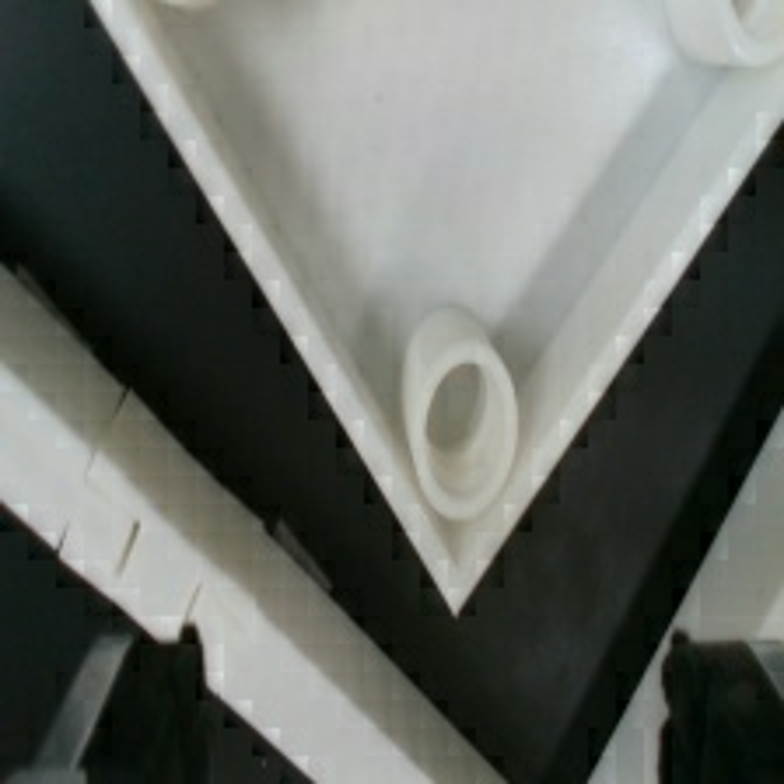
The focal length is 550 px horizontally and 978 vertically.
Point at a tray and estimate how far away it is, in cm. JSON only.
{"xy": [547, 173], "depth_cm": 18.0}
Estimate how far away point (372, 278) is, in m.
0.177
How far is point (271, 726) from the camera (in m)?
0.172
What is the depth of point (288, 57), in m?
0.162
